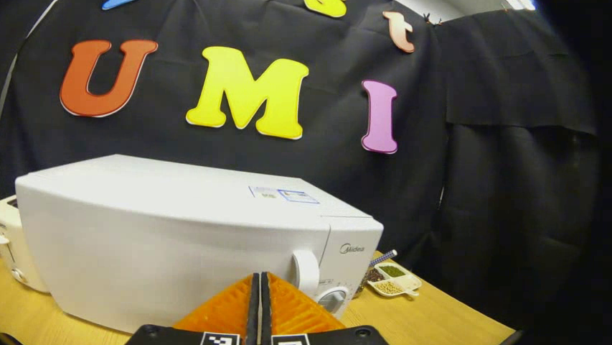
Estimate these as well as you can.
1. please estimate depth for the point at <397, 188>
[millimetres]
794 millimetres
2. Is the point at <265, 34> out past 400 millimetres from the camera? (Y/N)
Y
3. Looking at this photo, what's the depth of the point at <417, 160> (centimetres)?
81.5 centimetres
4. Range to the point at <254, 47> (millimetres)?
573 millimetres
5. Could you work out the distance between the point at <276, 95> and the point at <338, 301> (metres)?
0.580 metres
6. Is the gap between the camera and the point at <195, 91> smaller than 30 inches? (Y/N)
Y
